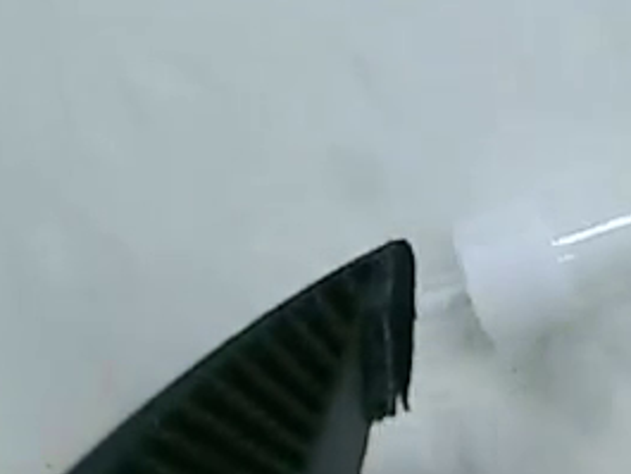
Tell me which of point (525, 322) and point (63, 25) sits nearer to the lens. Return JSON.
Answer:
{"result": "point (525, 322)"}
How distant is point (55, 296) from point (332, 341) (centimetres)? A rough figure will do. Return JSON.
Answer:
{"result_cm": 15}
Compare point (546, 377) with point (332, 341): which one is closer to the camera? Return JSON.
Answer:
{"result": "point (332, 341)"}
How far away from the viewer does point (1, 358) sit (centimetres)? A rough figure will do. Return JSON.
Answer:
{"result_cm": 27}
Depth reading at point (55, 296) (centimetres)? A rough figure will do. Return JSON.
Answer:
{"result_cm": 26}
